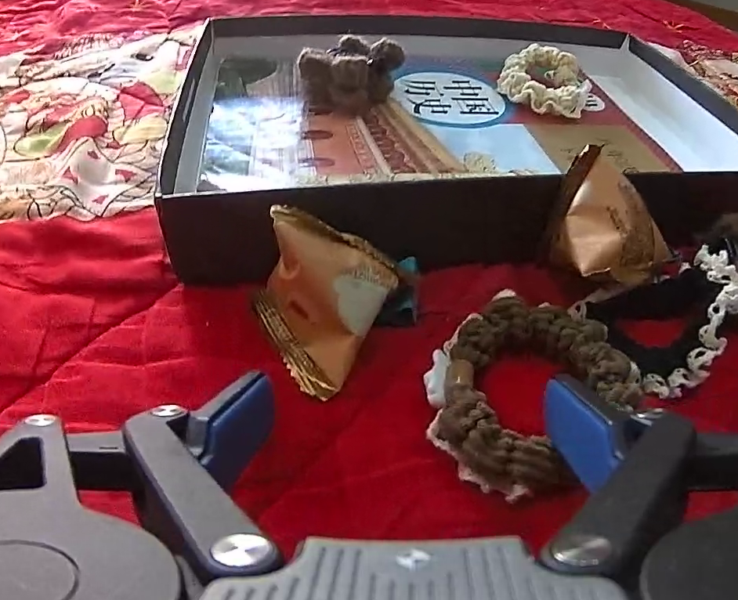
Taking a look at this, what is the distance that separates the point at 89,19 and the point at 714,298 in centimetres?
53.2

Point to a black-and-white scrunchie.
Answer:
(672, 332)

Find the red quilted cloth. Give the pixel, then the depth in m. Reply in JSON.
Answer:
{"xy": [30, 332], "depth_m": 0.193}

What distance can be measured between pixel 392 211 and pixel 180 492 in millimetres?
147

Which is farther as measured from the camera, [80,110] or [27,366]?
[80,110]

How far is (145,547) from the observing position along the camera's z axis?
62 mm

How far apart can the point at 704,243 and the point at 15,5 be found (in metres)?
0.67

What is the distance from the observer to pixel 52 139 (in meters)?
0.30

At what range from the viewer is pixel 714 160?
31.0 centimetres

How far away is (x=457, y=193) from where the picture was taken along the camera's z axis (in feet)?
0.68

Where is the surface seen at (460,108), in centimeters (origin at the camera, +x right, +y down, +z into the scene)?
(5.3, -11.3, 32.8)

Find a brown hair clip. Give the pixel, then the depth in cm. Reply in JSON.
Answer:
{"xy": [347, 66], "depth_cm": 29.4}

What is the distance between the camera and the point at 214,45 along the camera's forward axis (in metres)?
0.35

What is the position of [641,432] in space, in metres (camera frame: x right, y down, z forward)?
(0.051, 0.026, 0.100)

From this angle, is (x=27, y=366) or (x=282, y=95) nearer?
(x=27, y=366)

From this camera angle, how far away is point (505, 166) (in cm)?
28.1

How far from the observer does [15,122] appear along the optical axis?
30.9 centimetres

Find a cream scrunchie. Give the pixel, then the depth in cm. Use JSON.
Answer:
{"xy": [539, 74], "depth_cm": 35.3}

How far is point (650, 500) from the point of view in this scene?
7.0cm

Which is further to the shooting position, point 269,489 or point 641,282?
point 641,282

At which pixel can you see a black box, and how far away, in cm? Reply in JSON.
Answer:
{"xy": [484, 222], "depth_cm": 21.8}

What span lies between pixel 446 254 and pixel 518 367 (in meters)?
0.06

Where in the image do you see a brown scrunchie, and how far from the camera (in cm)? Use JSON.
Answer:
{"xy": [508, 387], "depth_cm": 18.7}
